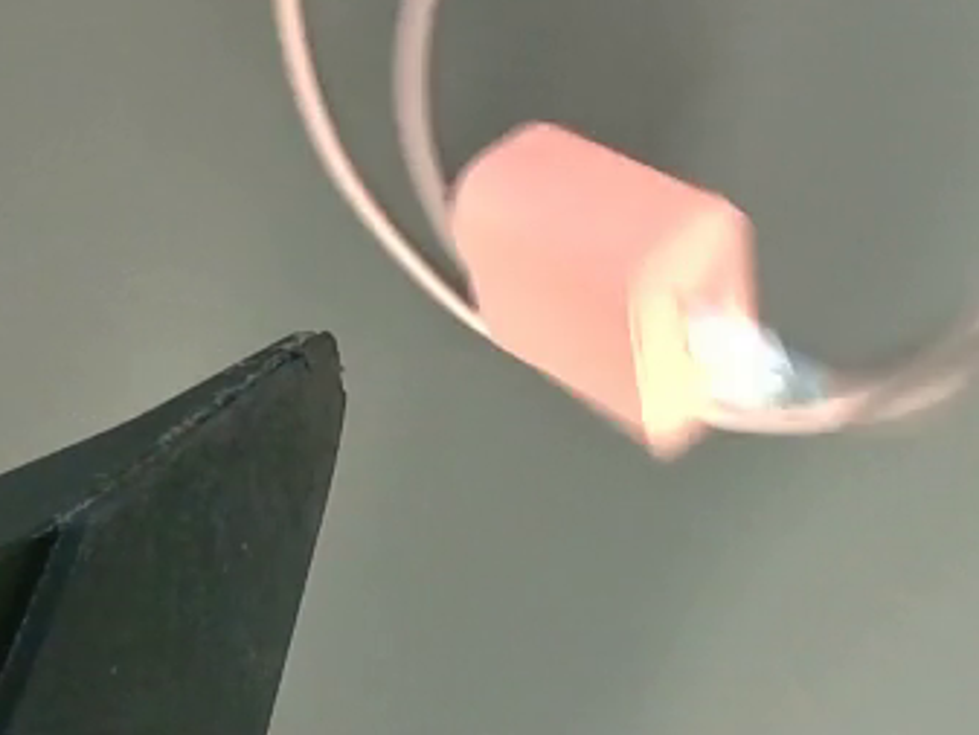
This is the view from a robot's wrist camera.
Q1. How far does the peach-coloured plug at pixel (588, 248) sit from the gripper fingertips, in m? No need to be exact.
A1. about 0.04 meters

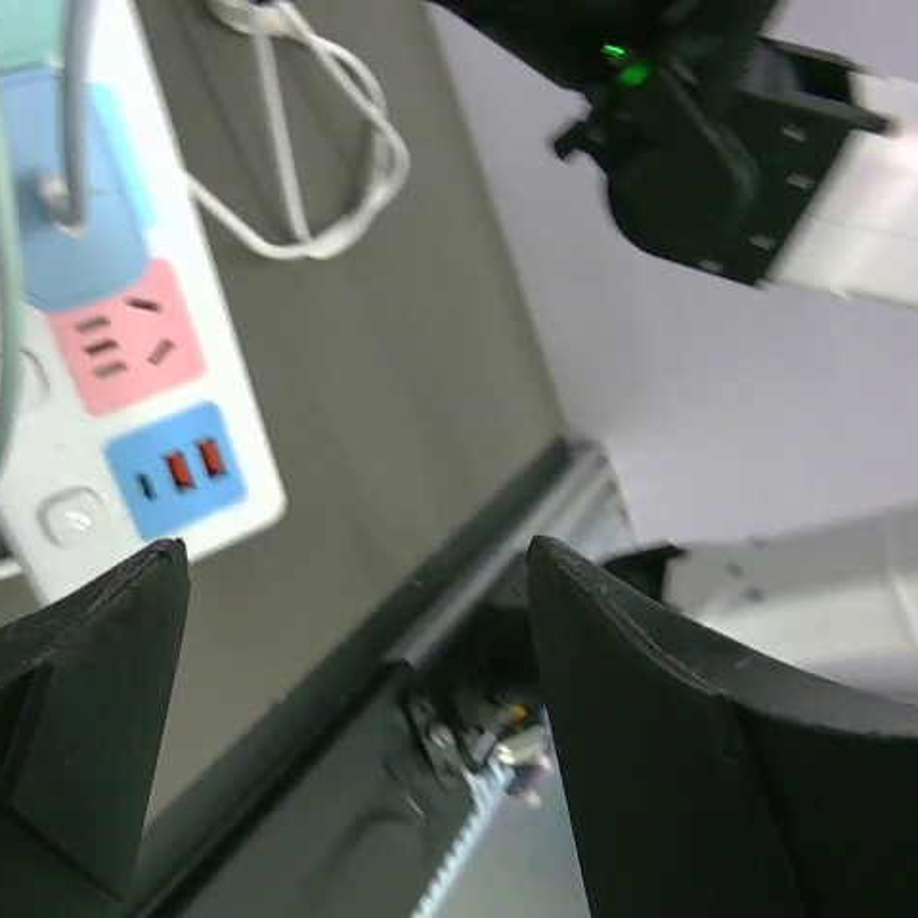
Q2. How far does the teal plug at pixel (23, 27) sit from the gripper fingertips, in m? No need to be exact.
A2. about 0.12 meters

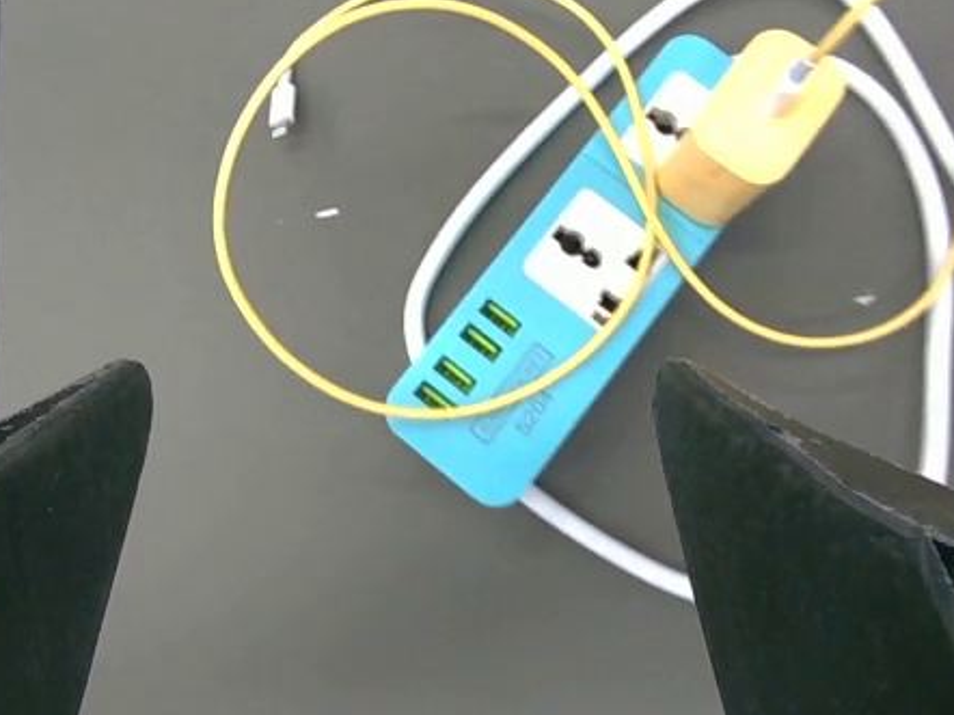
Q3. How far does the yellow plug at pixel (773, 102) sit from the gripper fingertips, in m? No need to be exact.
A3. about 0.13 meters

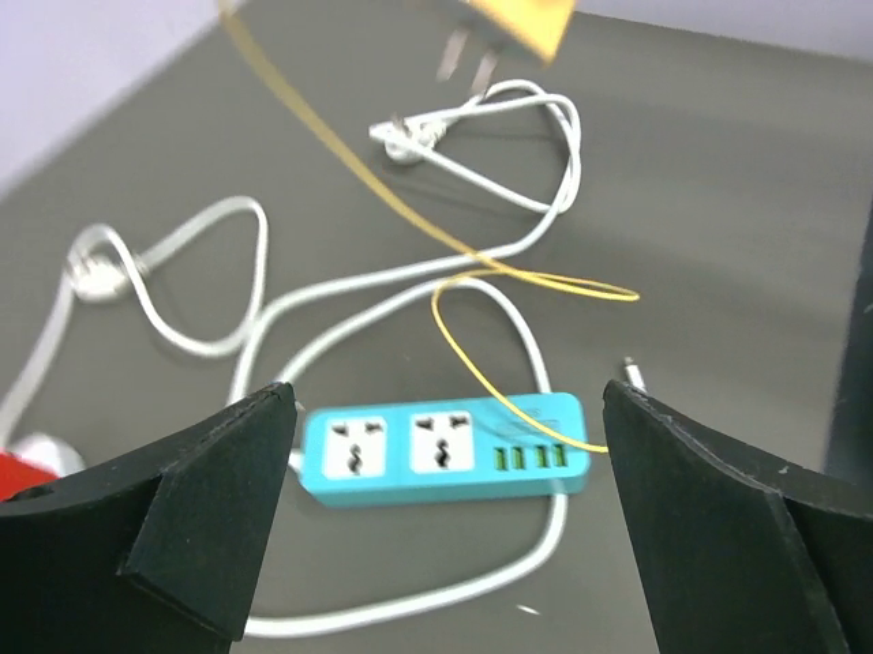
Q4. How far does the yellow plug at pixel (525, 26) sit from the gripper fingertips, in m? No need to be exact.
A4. about 0.10 meters

